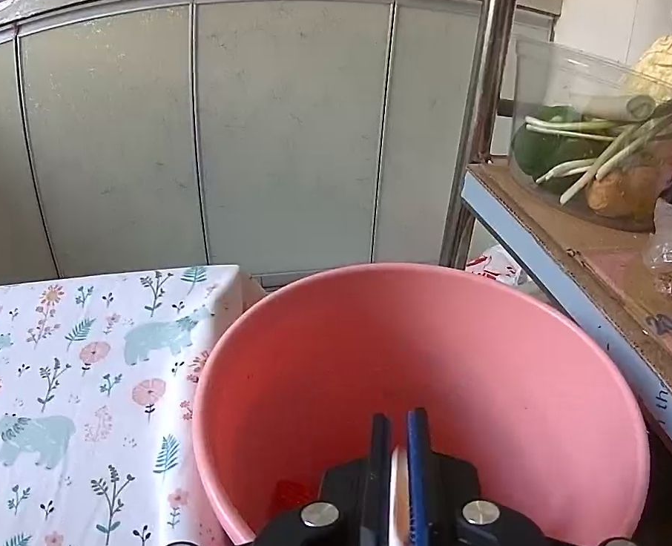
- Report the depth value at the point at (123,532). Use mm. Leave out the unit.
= 175
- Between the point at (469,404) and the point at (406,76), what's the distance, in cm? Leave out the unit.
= 77
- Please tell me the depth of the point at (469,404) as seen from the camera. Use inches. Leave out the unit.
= 12
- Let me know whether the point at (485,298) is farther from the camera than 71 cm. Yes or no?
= No.
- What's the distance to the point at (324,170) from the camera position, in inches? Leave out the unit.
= 39
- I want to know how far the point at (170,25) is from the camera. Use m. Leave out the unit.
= 0.76
